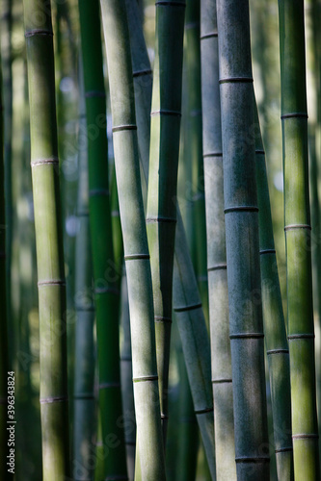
Query: What size is the bamboo node ring near (241, 209) along its longest edge, in metres? Round it.
Result: 0.1 meters
Query: Please tell me the depth of the bamboo node ring near (241, 209) as seen from the camera. (in metres) Round it.
Result: 2.8 meters
